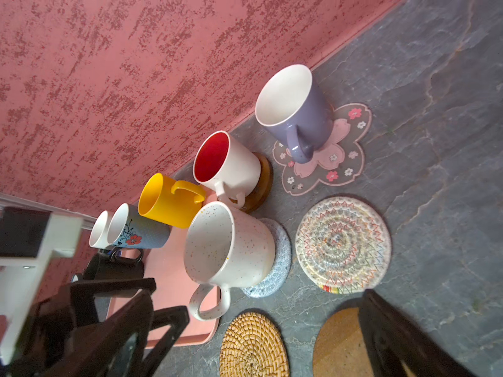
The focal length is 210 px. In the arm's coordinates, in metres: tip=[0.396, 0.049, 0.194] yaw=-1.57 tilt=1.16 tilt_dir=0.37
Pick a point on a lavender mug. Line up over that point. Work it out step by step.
Lavender mug: pixel (297, 111)
Spot straight below the gripper: (365, 314)
Error right in the image ≈ 0.002 m
Error up in the image ≈ 0.192 m
Image right, in the arm's axes = (cos(yaw), sin(yaw)) = (cos(-1.57), sin(-1.57)) = (0.001, -1.000)
Image up, in the arm's axes = (-sin(yaw), cos(yaw)) = (1.000, 0.001)
Move = error right · image right + error up · image up = 0.002 · (0.001, -1.000) + 0.192 · (1.000, 0.001) = (0.192, -0.002) m
Target = tip + move = (0.396, 0.049) + (0.192, -0.002) = (0.588, 0.047) m
Length of the move = √(0.192² + (-0.002)²) = 0.192 m
Lined up before the move (within 0.02 m)? 0.192 ≥ 0.02, so no
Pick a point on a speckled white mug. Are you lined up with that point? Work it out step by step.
Speckled white mug: pixel (232, 248)
Spot straight below the gripper: (365, 314)
Error right in the image ≈ -0.089 m
Error up in the image ≈ 0.056 m
Image right, in the arm's axes = (cos(yaw), sin(yaw)) = (cos(-1.57), sin(-1.57)) = (0.001, -1.000)
Image up, in the arm's axes = (-sin(yaw), cos(yaw)) = (1.000, 0.001)
Move = error right · image right + error up · image up = -0.089 · (0.001, -1.000) + 0.056 · (1.000, 0.001) = (0.056, 0.089) m
Target = tip + move = (0.396, 0.049) + (0.056, 0.089) = (0.452, 0.138) m
Length of the move = √(0.056² + 0.089²) = 0.105 m
Lined up (within 0.02 m)? 0.105 ≥ 0.02, so no
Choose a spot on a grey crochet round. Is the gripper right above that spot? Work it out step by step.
Grey crochet round: pixel (277, 264)
Spot straight below the gripper: (365, 314)
Error right in the image ≈ -0.094 m
Error up in the image ≈ 0.058 m
Image right, in the arm's axes = (cos(yaw), sin(yaw)) = (cos(-1.57), sin(-1.57)) = (0.001, -1.000)
Image up, in the arm's axes = (-sin(yaw), cos(yaw)) = (1.000, 0.001)
Move = error right · image right + error up · image up = -0.094 · (0.001, -1.000) + 0.058 · (1.000, 0.001) = (0.058, 0.094) m
Target = tip + move = (0.396, 0.049) + (0.058, 0.094) = (0.454, 0.143) m
Length of the move = √(0.058² + 0.094²) = 0.110 m
Lined up (within 0.02 m)? 0.110 ≥ 0.02, so no
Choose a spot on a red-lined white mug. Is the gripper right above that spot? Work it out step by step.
Red-lined white mug: pixel (229, 166)
Spot straight below the gripper: (365, 314)
Error right in the image ≈ -0.113 m
Error up in the image ≈ 0.172 m
Image right, in the arm's axes = (cos(yaw), sin(yaw)) = (cos(-1.57), sin(-1.57)) = (0.001, -1.000)
Image up, in the arm's axes = (-sin(yaw), cos(yaw)) = (1.000, 0.001)
Move = error right · image right + error up · image up = -0.113 · (0.001, -1.000) + 0.172 · (1.000, 0.001) = (0.172, 0.113) m
Target = tip + move = (0.396, 0.049) + (0.172, 0.113) = (0.568, 0.162) m
Length of the move = √(0.172² + 0.113²) = 0.206 m
Lined up (within 0.02 m)? 0.206 ≥ 0.02, so no
